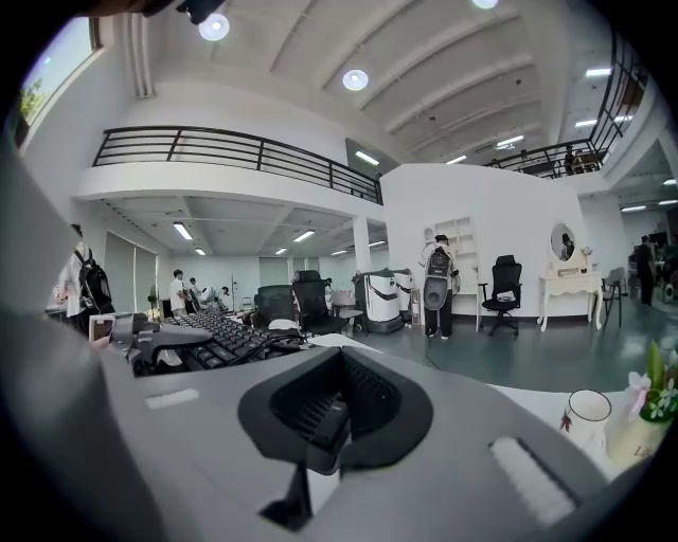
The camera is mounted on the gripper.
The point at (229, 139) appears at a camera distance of 190 centimetres.
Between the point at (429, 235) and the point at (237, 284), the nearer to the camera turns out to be the point at (429, 235).
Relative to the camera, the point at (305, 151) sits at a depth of 274 centimetres.
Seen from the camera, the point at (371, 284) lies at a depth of 259 centimetres.
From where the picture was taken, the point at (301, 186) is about 253 centimetres away.
